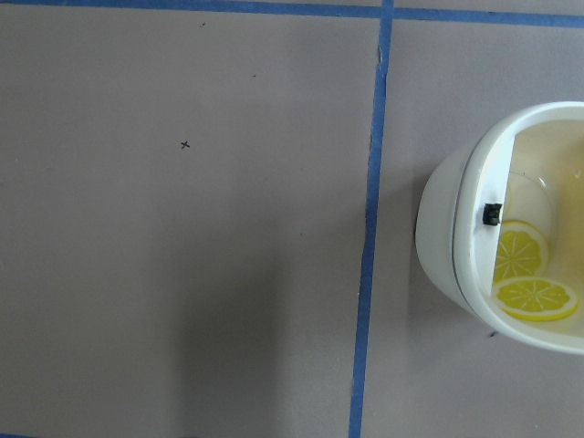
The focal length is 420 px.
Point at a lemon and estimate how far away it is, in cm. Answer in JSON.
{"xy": [522, 250], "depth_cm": 35.0}
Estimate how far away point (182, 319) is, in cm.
37.4
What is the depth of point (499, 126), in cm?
22.8
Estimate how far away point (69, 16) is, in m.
0.384
